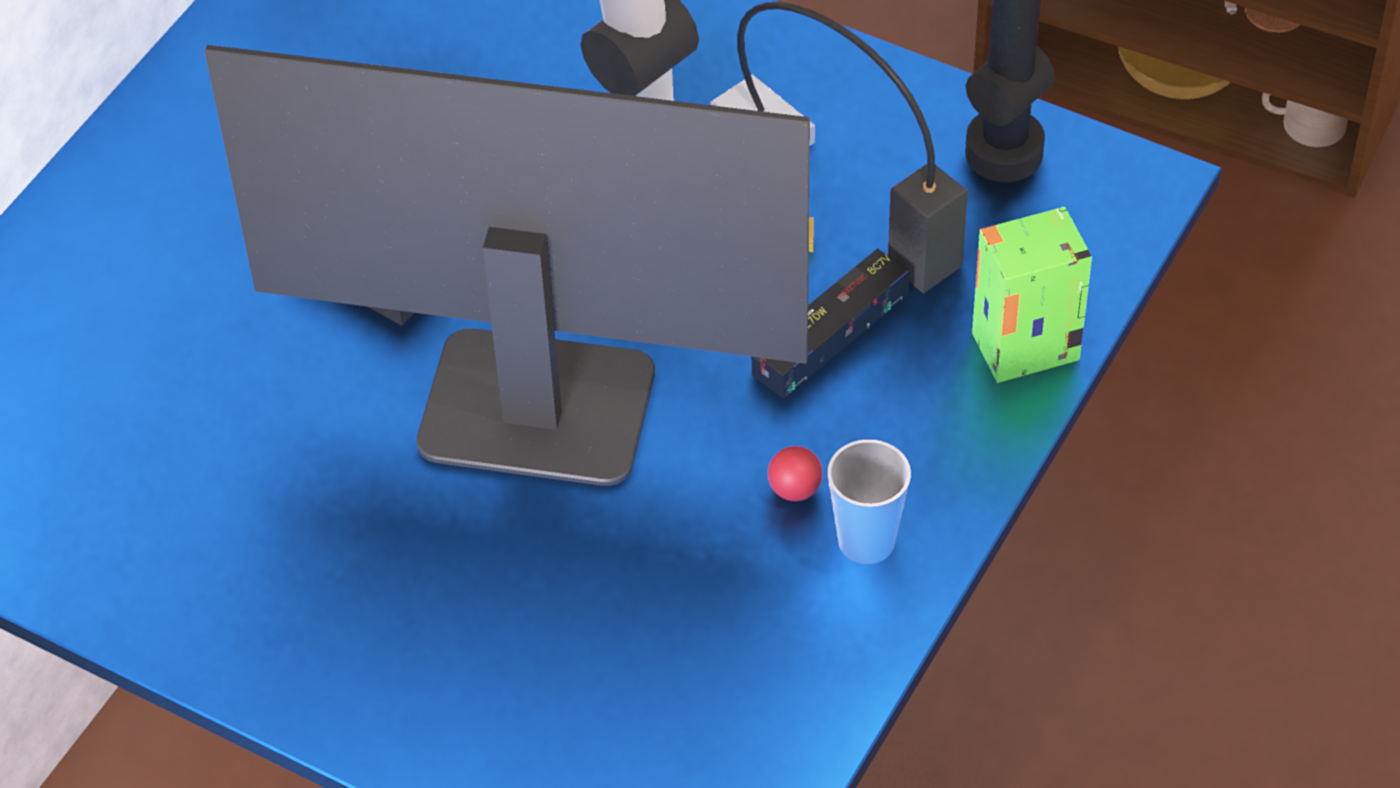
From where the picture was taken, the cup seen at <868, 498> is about 3.05m away.
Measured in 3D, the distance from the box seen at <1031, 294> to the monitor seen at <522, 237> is 0.51m.
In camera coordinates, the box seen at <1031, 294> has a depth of 3.08m.
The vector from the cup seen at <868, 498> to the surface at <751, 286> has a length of 0.26m.
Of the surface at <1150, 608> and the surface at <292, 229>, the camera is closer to the surface at <292, 229>.
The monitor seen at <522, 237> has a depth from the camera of 2.94m.
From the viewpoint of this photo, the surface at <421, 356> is 3.21m away.
